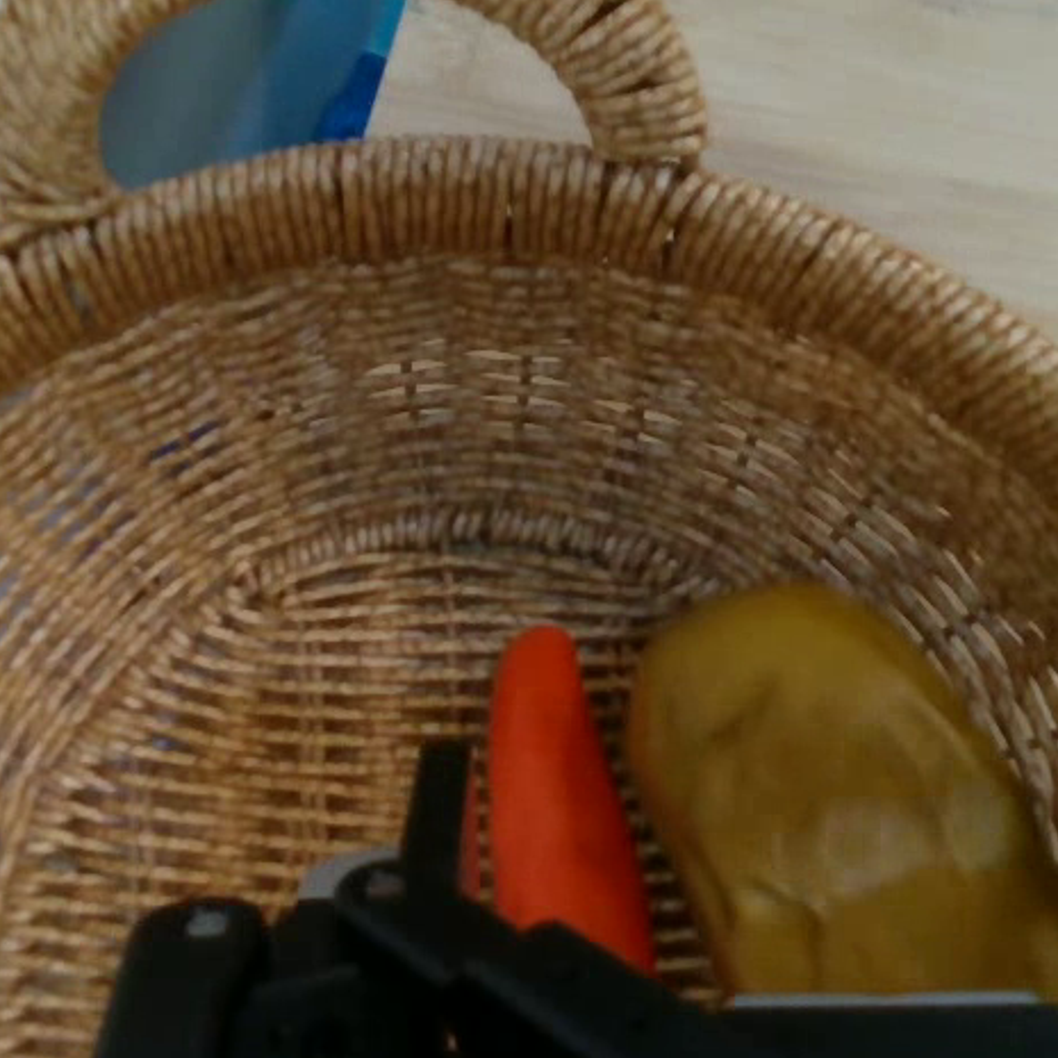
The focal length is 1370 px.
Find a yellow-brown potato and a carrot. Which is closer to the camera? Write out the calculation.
Yellow-brown potato: pixel (845, 790), depth ~ 19.9 cm
Carrot: pixel (551, 806), depth ~ 22.5 cm
Depths: 19.9 < 22.5
Closer: yellow-brown potato
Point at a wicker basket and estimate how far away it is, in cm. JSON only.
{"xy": [128, 590], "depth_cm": 26.4}
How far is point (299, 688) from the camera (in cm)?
26.4
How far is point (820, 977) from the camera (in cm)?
19.2
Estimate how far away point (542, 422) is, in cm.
25.5
